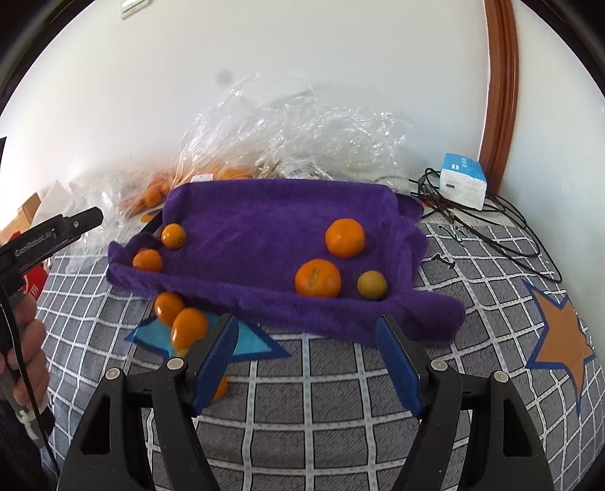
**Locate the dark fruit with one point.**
I can't answer that: there isn't a dark fruit in the photo.

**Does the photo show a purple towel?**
yes

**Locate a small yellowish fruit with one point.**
(373, 286)

